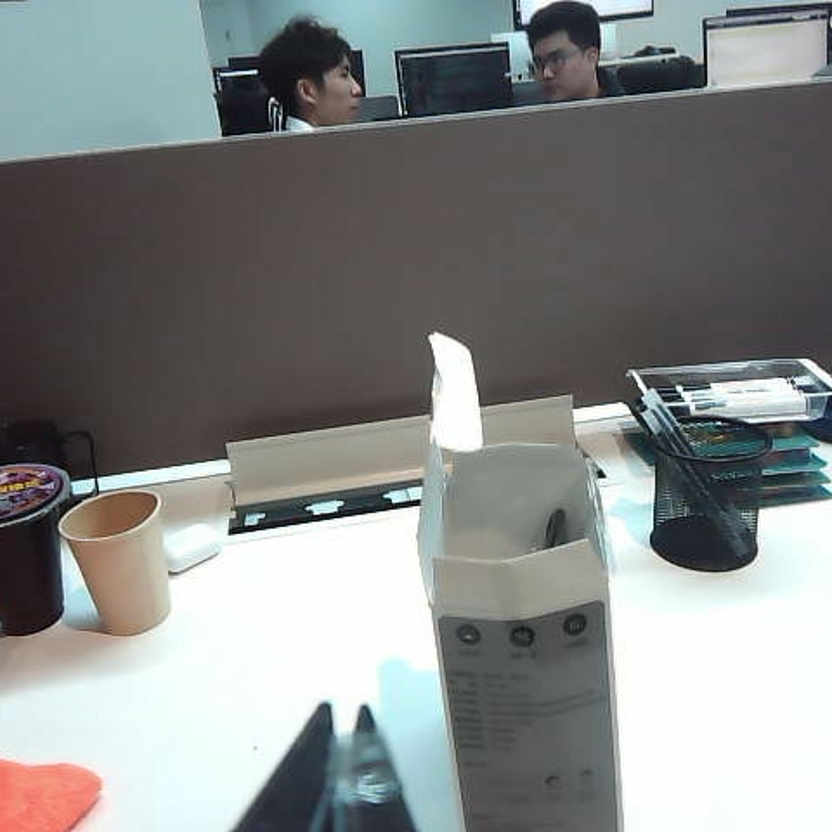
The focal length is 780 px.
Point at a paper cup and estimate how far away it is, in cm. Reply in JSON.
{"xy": [123, 581], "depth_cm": 58.5}
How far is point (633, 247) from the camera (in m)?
0.817
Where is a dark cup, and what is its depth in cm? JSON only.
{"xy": [0, 510], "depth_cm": 57.4}
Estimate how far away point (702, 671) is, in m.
0.517
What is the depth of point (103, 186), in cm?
71.9
